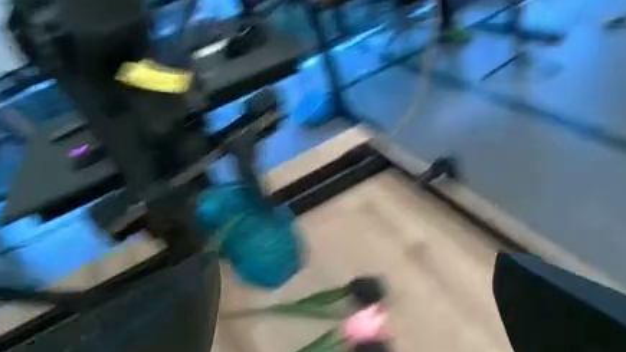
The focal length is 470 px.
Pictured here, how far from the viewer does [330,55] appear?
10.146 feet

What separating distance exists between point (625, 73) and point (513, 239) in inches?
94.15

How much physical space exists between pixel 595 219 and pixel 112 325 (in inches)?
77.76

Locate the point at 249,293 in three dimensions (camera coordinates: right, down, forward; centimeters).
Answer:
(-9.1, 17.0, 66.9)

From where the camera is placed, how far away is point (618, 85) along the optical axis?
2.370m

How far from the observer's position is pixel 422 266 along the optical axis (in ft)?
2.010

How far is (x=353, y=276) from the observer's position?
0.636 m

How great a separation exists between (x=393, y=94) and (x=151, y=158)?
9.372 ft

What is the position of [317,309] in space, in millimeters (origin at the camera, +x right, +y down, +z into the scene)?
(6, 175, 606)

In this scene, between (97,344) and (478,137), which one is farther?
(478,137)

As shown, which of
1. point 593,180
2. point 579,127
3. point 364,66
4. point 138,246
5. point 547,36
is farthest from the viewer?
point 364,66

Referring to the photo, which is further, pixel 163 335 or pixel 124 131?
pixel 124 131

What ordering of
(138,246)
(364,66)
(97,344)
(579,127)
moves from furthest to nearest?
(364,66)
(579,127)
(138,246)
(97,344)

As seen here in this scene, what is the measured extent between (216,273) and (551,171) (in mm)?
2179

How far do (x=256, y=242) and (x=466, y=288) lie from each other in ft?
1.003

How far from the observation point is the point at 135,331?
6.8 cm

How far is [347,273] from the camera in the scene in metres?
0.645

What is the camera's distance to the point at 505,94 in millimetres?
2665

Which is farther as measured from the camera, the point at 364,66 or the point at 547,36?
the point at 364,66

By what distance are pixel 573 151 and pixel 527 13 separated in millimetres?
1798

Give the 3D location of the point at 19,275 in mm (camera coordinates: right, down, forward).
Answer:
(-1567, 531, 2489)

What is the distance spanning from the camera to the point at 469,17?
3.661m

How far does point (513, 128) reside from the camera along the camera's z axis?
93.26 inches
